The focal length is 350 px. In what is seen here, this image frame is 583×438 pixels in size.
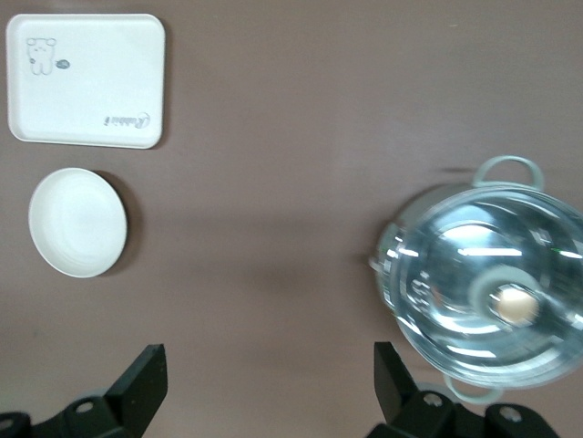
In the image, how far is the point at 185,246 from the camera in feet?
2.04

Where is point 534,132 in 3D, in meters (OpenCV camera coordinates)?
(0.345, -0.126, 0.501)

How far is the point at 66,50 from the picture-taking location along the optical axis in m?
0.62

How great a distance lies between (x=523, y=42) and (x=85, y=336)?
891mm

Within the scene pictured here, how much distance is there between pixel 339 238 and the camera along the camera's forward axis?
56.9 centimetres

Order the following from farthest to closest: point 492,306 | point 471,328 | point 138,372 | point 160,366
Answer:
point 471,328 → point 492,306 → point 160,366 → point 138,372

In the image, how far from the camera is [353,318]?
57.9 centimetres

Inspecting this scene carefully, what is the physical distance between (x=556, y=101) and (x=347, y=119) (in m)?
0.29

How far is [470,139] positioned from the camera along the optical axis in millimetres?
517

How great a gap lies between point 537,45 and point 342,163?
31.5cm

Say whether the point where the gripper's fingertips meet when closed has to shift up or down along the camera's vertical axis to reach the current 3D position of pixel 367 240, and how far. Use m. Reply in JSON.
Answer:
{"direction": "up", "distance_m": 0.028}

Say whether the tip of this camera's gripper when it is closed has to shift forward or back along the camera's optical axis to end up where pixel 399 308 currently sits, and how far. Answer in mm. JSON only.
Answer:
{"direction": "forward", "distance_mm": 277}

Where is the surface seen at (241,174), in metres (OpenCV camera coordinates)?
(-0.086, -0.076, 0.587)

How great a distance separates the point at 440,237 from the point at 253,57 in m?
0.40

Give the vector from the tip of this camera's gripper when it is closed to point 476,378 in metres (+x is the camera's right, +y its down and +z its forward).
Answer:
(0.235, 0.133, 0.264)

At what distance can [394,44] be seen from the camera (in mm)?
523

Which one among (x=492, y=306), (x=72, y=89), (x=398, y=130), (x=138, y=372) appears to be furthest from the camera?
(x=72, y=89)

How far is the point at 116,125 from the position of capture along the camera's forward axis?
617 mm

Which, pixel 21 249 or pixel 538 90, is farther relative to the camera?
pixel 21 249

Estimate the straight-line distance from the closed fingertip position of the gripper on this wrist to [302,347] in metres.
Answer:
0.46

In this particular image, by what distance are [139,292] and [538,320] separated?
63.5 centimetres

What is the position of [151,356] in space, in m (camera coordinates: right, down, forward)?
(-0.055, 0.052, 0.135)

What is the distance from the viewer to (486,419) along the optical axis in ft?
0.32

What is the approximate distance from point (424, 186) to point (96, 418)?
518mm

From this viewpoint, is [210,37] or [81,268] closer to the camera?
[210,37]

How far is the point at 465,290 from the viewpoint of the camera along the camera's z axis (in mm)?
405

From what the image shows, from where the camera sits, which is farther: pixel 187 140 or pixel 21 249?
pixel 21 249
